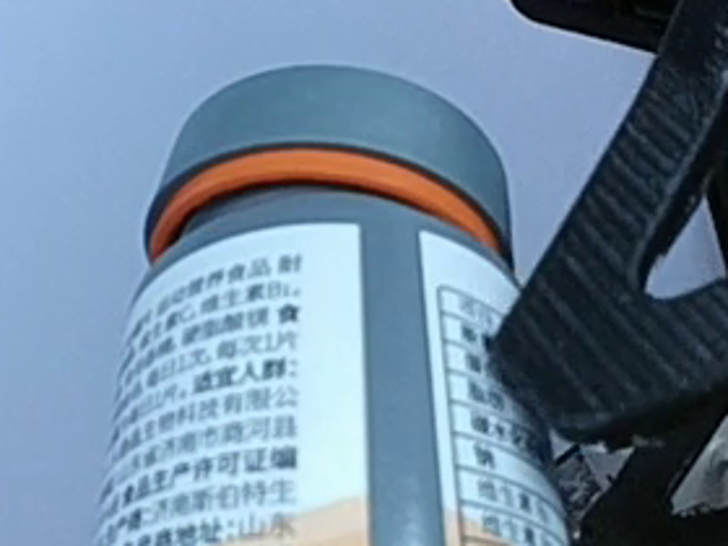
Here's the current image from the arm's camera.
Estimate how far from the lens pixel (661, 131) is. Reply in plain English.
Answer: Pixel (661, 131) is at a depth of 8.8 cm.
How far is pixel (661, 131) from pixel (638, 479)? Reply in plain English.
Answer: From pixel (661, 131) to pixel (638, 479) it is 8.1 cm.
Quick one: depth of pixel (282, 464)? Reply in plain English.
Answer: Measured from the camera, pixel (282, 464) is 7.8 cm away.
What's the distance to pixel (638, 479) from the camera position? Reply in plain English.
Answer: Pixel (638, 479) appears at a camera distance of 14.9 cm.
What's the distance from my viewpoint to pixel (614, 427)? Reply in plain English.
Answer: Pixel (614, 427) appears at a camera distance of 8.0 cm.
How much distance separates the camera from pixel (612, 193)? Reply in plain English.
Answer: Pixel (612, 193) has a depth from the camera of 8.8 cm.
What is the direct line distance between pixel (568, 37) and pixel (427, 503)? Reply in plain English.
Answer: The distance separating pixel (568, 37) and pixel (427, 503) is roughly 76.8 cm.
